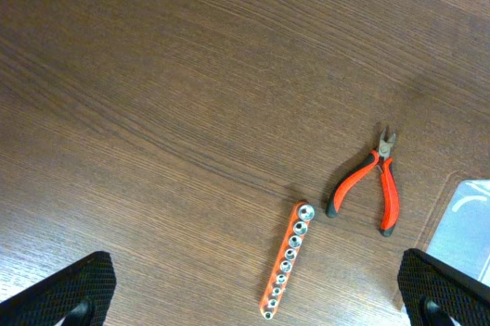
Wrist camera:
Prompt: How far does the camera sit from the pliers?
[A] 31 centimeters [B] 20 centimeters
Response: A

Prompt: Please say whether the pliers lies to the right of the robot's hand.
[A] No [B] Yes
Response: B

